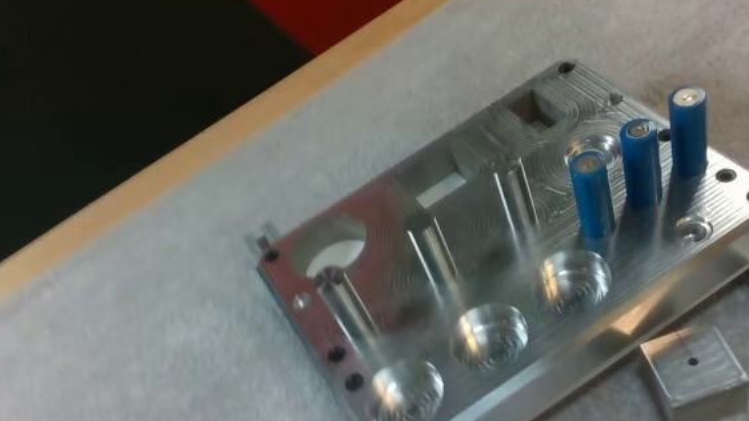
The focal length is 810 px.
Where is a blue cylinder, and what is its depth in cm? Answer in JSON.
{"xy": [588, 168], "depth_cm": 39.9}
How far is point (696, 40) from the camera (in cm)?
59.1
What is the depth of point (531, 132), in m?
0.495
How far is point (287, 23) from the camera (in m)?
1.031
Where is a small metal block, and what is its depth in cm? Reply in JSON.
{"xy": [700, 384], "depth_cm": 39.4}
